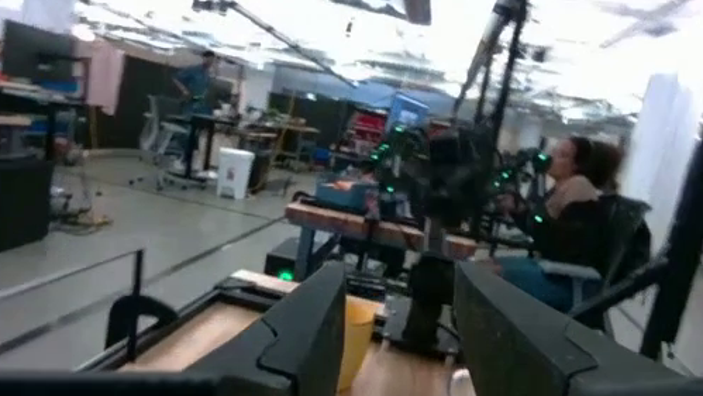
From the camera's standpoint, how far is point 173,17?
5.486m

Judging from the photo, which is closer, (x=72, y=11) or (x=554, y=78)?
(x=554, y=78)

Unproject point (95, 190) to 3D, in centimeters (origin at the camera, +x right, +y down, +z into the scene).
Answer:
(-262.2, -7.1, 472.9)

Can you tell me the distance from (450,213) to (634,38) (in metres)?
4.990

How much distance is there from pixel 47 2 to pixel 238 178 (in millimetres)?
2727

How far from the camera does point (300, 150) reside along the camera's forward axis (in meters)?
5.591

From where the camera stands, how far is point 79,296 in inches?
105.22

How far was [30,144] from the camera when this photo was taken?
3877 millimetres

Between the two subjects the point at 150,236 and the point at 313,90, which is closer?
the point at 150,236

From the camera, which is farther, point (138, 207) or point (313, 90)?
point (313, 90)

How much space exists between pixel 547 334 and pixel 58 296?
309.7 centimetres

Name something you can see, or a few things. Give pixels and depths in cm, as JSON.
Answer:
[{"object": "table", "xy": [397, 386], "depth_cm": 65.4}]

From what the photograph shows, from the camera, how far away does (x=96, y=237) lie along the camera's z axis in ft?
11.772

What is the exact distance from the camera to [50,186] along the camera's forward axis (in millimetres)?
3338

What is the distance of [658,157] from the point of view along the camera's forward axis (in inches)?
152.24

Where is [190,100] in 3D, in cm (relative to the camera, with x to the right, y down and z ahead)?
(-193.9, -117.4, 558.6)

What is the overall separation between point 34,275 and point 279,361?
3.327 m

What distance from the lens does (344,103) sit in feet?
17.851
